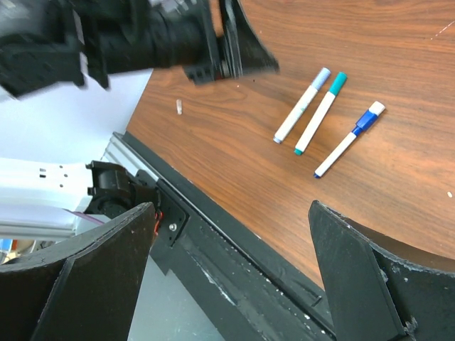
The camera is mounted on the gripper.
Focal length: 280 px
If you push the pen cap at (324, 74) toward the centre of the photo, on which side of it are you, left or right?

right

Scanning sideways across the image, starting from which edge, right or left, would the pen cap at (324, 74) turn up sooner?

right

